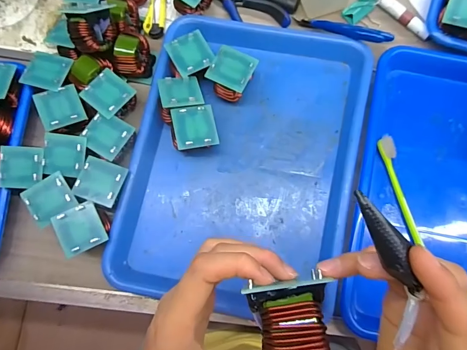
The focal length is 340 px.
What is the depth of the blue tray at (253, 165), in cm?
38.5
